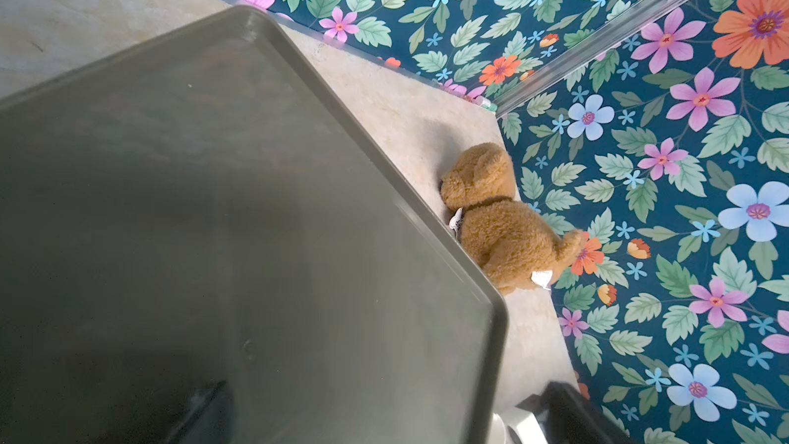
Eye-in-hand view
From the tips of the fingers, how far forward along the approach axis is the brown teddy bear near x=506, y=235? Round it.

~35 cm

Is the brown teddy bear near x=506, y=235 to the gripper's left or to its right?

right

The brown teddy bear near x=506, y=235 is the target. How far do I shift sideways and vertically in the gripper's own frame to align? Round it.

right by 16 cm and down by 15 cm

